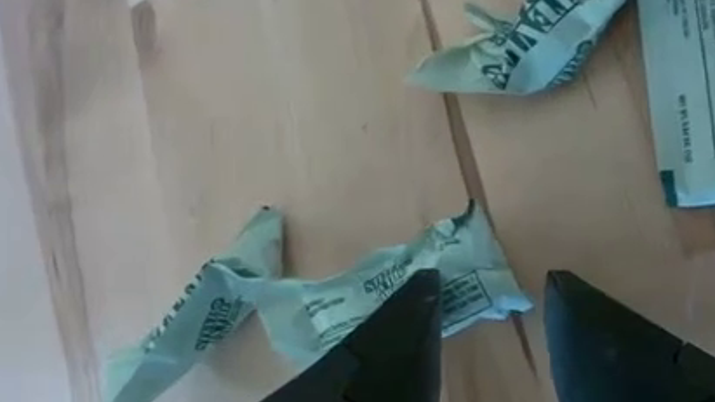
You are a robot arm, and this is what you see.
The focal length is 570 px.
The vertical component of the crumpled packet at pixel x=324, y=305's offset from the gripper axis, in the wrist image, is 0.7 centimeters down.
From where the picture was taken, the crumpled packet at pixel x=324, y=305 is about 11.9 centimeters away.
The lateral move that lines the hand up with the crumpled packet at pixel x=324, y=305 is 3.5 centimeters left.
